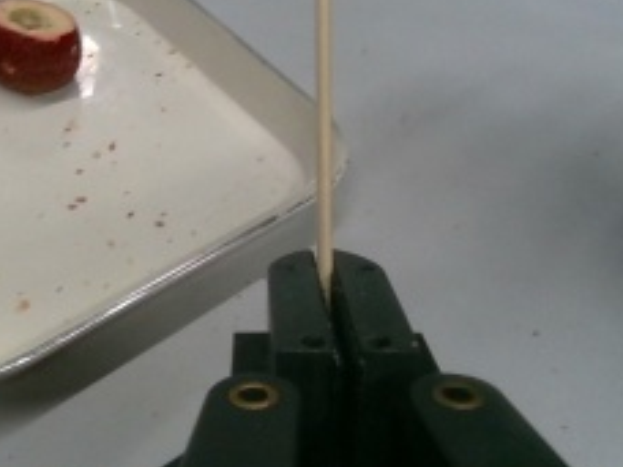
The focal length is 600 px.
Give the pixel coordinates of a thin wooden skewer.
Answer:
(323, 105)

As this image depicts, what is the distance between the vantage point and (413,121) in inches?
9.81

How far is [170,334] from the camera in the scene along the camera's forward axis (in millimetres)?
152

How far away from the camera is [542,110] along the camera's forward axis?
0.286 meters

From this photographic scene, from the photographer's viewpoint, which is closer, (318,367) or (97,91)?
(318,367)

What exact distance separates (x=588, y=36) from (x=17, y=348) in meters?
0.345

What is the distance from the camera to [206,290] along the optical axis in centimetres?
16.4

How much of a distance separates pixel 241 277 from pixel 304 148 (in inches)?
2.23

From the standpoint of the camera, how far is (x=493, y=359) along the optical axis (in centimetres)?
18.0

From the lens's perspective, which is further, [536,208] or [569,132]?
[569,132]

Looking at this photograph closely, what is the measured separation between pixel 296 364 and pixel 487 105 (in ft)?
0.735

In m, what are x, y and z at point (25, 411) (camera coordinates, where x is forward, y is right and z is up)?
(0.128, -0.065, -0.040)

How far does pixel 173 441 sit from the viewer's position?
0.134 meters

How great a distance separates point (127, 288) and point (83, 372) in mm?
26

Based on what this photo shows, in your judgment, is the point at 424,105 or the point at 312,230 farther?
the point at 424,105

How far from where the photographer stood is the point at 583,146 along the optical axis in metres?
0.276

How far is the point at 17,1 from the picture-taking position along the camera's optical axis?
0.187m

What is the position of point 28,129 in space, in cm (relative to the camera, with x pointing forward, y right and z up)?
(17.8, -8.7, 3.2)
